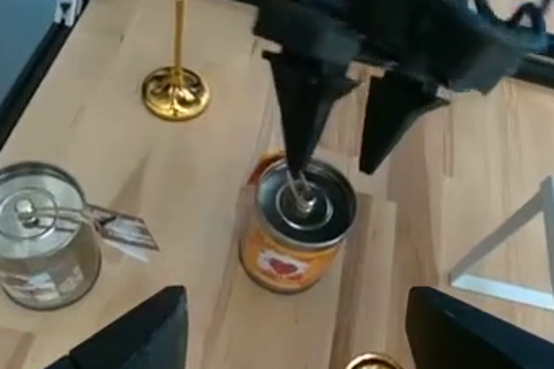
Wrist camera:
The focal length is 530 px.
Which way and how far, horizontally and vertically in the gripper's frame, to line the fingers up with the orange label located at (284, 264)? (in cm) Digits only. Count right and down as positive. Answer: 0.8, 11.5
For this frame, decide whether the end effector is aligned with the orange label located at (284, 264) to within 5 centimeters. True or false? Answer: False
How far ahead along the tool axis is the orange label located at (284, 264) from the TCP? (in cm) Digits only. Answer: 25.5
